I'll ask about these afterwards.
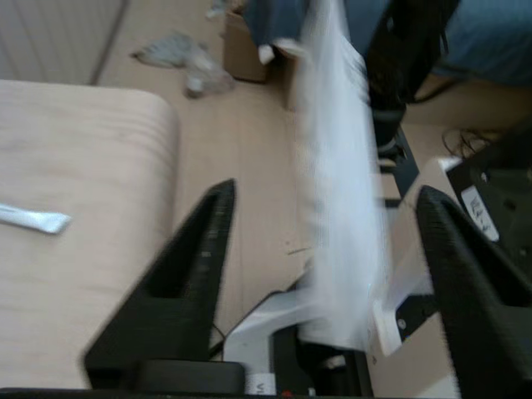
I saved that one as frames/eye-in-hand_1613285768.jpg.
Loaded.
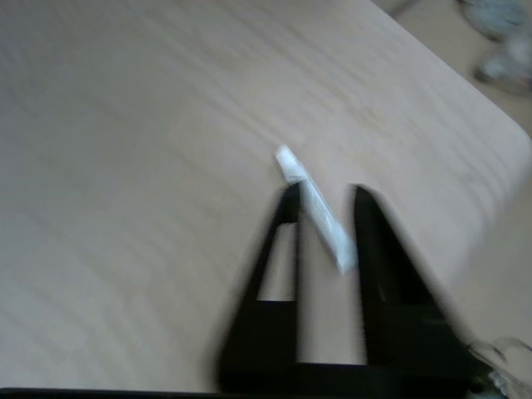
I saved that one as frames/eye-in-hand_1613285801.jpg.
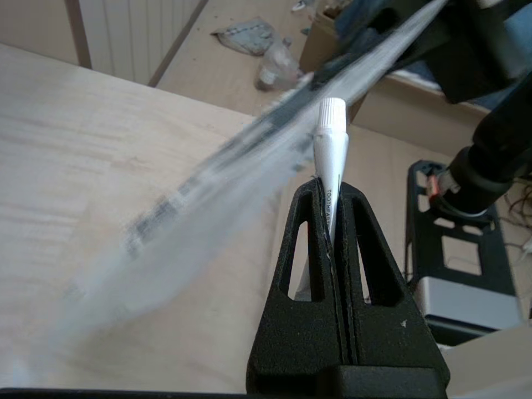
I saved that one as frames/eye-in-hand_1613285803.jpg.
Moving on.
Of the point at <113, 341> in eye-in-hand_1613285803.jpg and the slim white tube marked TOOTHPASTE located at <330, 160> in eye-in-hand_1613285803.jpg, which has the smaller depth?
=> The slim white tube marked TOOTHPASTE located at <330, 160> in eye-in-hand_1613285803.jpg.
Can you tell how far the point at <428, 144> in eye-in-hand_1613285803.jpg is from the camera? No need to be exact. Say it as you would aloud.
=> One thousand four hundred eighty-nine millimetres.
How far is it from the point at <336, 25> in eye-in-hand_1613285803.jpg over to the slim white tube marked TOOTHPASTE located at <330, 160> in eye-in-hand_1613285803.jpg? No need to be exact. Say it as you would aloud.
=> One thousand two hundred eighty-three millimetres.
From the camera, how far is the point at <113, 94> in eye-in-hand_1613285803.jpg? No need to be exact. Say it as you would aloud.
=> Three hundred fourteen millimetres.
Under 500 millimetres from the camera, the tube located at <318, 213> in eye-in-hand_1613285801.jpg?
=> Yes.
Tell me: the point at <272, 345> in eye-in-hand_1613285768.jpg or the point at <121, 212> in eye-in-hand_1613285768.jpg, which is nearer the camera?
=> The point at <121, 212> in eye-in-hand_1613285768.jpg.
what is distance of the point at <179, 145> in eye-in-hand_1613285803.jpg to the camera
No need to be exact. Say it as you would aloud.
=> Two hundred ninety-eight millimetres.
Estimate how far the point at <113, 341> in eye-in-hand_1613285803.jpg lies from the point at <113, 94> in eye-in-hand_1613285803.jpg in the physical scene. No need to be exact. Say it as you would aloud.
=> Two hundred two millimetres.
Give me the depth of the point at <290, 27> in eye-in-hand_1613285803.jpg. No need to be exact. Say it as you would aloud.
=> One thousand eight hundred seven millimetres.
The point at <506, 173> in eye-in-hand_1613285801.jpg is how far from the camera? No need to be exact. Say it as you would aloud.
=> Two hundred thirty-one millimetres.
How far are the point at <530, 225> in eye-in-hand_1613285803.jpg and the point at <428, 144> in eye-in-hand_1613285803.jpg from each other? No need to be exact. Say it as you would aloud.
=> Five hundred forty millimetres.
